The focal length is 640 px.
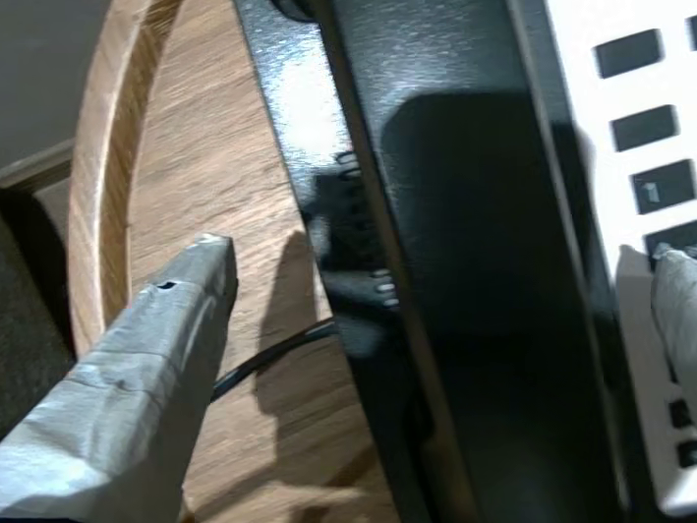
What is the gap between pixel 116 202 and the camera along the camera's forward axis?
20.5cm

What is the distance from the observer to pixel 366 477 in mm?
213

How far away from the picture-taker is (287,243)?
205 mm

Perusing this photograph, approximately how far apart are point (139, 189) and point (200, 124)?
0.029 meters

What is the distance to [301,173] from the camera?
0.162 m

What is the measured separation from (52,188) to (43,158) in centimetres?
8.9

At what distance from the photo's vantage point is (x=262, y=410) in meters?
0.219

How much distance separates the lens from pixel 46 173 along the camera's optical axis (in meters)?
0.793

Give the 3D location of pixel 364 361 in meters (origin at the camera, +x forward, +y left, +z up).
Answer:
(0.163, -0.004, -0.026)

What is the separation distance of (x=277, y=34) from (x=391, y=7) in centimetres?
4.9

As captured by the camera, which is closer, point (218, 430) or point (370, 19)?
point (370, 19)

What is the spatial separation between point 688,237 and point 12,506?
156 mm

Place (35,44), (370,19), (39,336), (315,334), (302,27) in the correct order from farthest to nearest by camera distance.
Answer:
(39,336)
(35,44)
(315,334)
(302,27)
(370,19)

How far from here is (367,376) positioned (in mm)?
163

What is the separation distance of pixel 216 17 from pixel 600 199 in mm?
124

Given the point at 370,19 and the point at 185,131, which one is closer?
the point at 370,19

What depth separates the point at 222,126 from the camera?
0.204 m

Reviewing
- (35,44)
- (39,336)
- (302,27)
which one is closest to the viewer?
(302,27)

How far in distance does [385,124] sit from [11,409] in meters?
0.618

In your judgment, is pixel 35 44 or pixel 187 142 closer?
pixel 187 142

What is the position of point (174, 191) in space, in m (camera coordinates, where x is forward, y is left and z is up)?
(0.208, 0.055, 0.022)

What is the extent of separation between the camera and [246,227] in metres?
0.207

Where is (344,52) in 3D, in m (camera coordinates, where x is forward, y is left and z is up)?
(0.122, 0.001, 0.039)
